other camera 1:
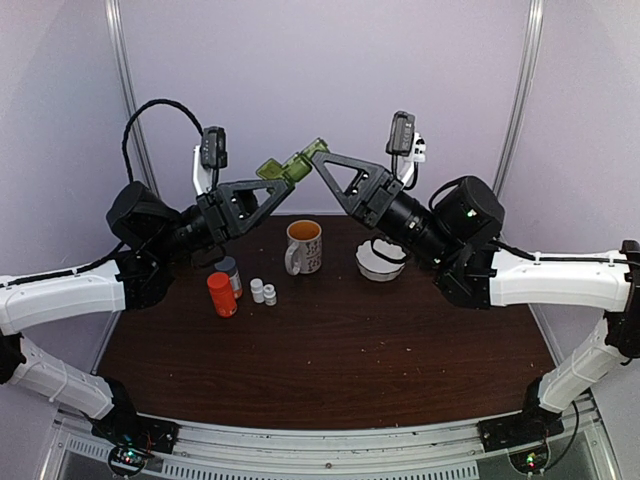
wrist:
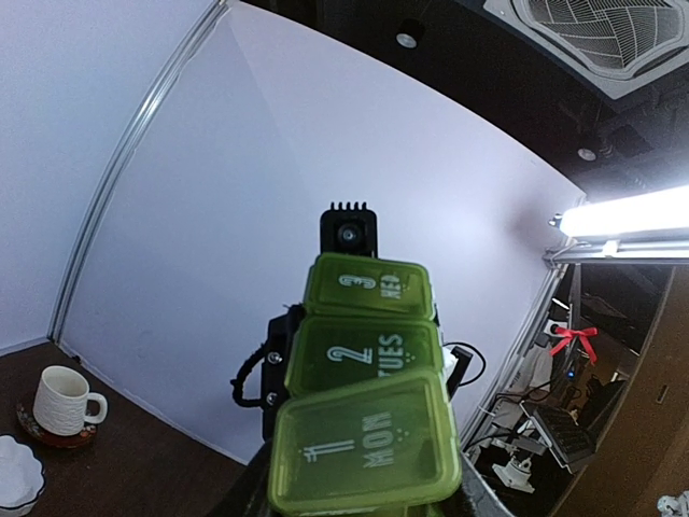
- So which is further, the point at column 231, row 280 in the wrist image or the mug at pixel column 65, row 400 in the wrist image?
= point at column 231, row 280 in the wrist image
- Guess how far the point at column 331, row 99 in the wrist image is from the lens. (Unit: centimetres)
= 75.3
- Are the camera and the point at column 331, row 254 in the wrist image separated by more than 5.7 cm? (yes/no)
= yes
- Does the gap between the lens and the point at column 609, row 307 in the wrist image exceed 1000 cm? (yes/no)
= no
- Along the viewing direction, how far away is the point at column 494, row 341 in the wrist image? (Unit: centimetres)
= 77.4
